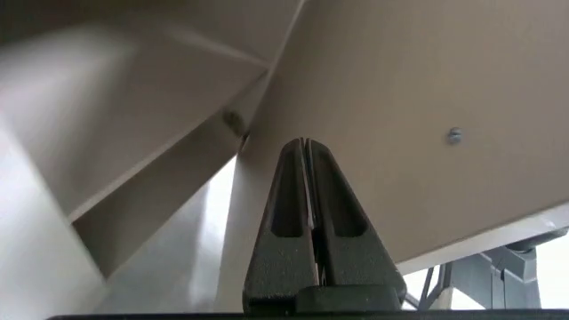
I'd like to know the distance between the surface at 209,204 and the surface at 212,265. 15.8 centimeters
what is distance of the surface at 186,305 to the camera 64.2 centimeters
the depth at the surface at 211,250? 72.3 centimeters
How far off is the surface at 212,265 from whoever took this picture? 70.7 centimeters
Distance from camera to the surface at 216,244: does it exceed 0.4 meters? Yep
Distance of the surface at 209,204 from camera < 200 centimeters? Yep
